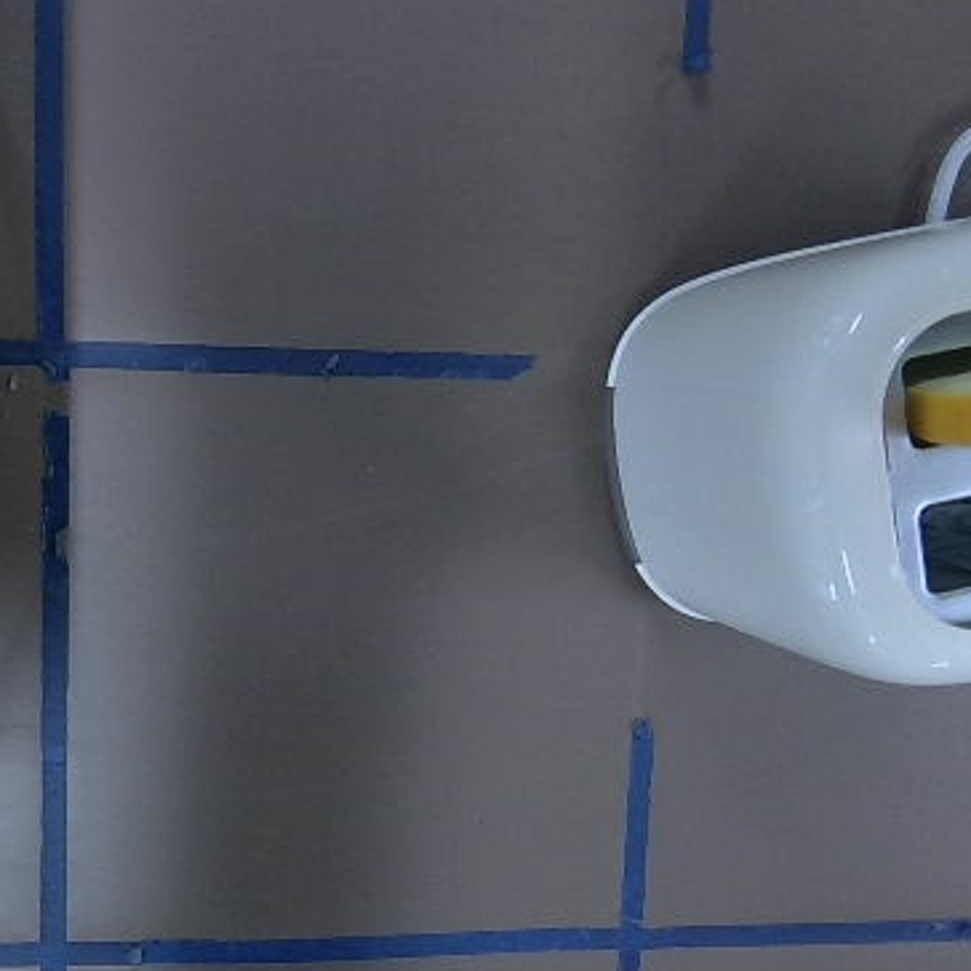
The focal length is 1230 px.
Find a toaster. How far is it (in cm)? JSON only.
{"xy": [788, 513], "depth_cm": 35.2}
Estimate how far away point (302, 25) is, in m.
0.454
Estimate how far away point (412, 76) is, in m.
0.461
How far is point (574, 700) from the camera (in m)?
0.505
